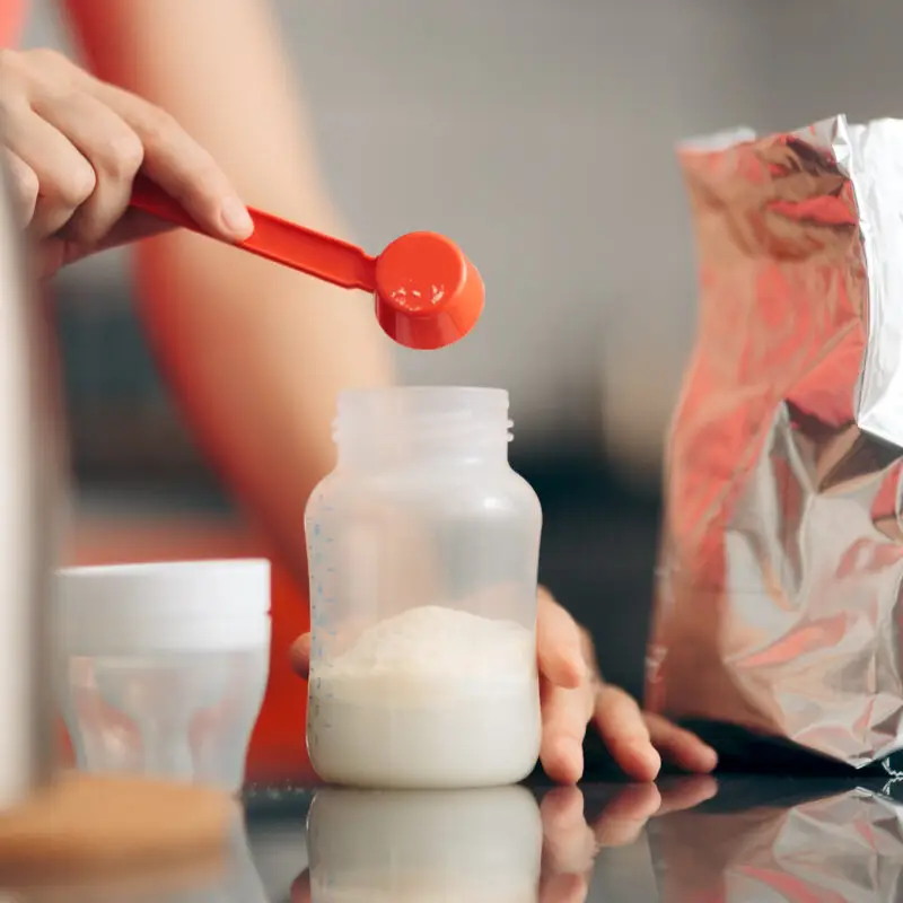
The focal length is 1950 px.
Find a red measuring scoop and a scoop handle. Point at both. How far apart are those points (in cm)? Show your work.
Red measuring scoop: pixel (392, 277), depth ≈ 54.6 cm
Scoop handle: pixel (275, 240), depth ≈ 57.0 cm
Gap in the image plane ≈ 3.7 cm
Depth gap = 57.0 − 54.6 = 2.4 cm
Straight-line distance = √(gap in the image plane² + depth gap²) = √(3.7² + 2.4²) = 4.4 cm
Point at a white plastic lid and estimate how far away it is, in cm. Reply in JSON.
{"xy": [164, 606], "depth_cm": 53.2}
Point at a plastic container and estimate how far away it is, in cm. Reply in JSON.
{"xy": [423, 595], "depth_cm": 57.6}
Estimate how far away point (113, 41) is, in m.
0.679
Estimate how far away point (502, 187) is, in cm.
70.3
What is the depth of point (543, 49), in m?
0.704
